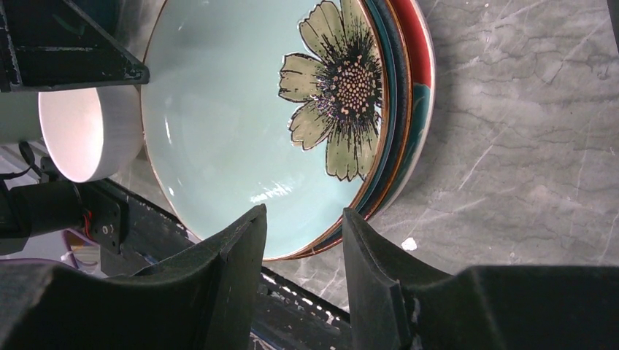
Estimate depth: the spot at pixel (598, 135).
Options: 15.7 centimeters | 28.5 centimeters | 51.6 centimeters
15.7 centimeters
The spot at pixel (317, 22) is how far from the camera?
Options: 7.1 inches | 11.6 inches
7.1 inches
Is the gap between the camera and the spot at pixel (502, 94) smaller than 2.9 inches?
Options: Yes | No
No
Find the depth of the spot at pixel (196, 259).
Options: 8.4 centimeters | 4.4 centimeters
8.4 centimeters
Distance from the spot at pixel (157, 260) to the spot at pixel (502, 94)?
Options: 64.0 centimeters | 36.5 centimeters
36.5 centimeters
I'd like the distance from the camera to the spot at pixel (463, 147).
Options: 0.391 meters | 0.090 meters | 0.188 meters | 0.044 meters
0.188 meters
